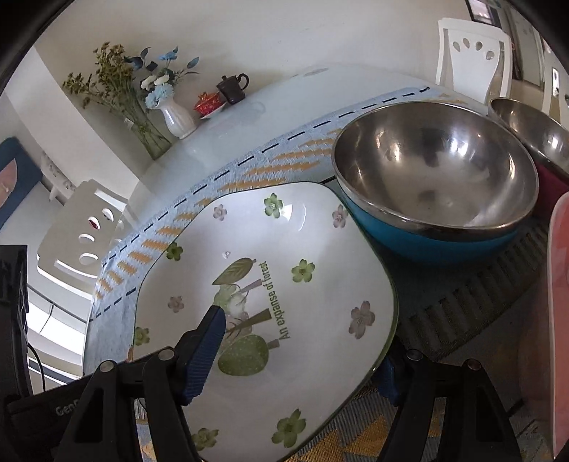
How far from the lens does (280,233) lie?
0.154 metres

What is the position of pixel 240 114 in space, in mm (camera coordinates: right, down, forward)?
(-111, -295, 497)

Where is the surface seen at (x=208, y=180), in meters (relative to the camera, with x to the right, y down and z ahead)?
(-0.109, -0.075, 0.305)

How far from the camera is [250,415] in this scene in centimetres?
8.9

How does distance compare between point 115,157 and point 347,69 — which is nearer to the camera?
point 347,69

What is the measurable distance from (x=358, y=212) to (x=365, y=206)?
12 millimetres

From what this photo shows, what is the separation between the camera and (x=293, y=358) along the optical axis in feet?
0.349

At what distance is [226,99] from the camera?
2.066ft

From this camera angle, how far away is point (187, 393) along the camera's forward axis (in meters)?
0.056

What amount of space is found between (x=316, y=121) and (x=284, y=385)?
0.308 m

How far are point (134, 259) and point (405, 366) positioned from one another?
13.45 inches

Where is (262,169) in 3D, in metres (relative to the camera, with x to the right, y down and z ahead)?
(-0.026, -0.073, 0.256)

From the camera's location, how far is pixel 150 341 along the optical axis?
0.130 metres

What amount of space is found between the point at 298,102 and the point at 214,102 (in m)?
0.374

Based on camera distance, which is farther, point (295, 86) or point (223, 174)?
point (295, 86)

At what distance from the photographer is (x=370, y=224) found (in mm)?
97

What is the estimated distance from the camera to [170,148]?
661 millimetres

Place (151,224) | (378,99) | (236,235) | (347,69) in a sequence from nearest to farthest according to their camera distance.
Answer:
(236,235) < (378,99) < (151,224) < (347,69)

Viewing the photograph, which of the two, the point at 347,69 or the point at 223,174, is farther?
the point at 347,69

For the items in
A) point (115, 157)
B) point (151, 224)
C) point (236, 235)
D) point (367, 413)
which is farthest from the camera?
point (115, 157)

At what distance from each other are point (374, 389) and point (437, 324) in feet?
0.157

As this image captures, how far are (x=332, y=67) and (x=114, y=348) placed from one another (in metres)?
0.814

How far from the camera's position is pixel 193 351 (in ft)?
0.233
